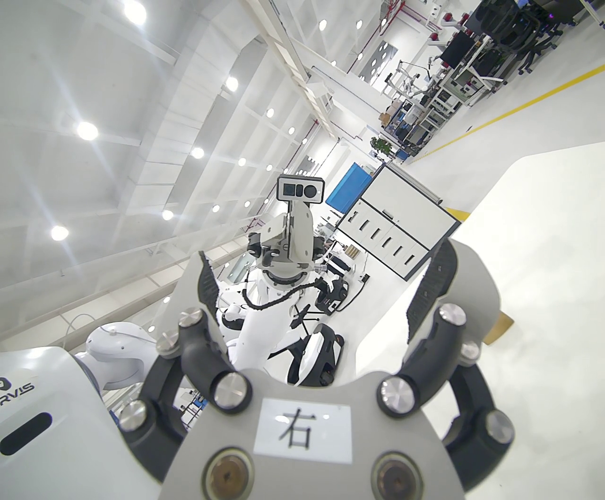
depth of point <253, 103>
Report lengths in m.

4.30 m

Camera distance of point <185, 233> (m)?

4.89 m

Which has the larger distance to the camera, point <238, 40> or point <195, 235>?

point <195, 235>

In terms of distance to the camera, which is greater: point <91, 218> or point <214, 195>?

point <214, 195>

